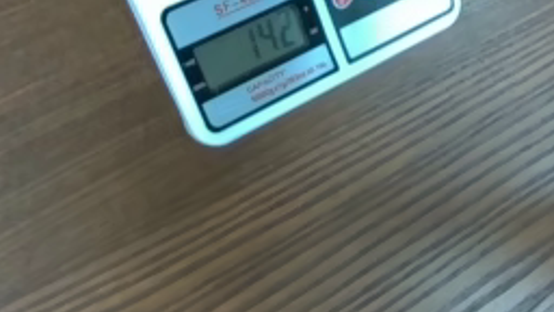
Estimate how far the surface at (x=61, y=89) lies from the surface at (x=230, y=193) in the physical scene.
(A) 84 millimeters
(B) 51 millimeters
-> A
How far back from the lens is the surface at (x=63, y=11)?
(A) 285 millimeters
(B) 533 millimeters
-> A
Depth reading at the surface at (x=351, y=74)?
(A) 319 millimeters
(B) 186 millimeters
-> A
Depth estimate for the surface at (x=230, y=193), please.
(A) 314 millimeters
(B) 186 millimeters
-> A
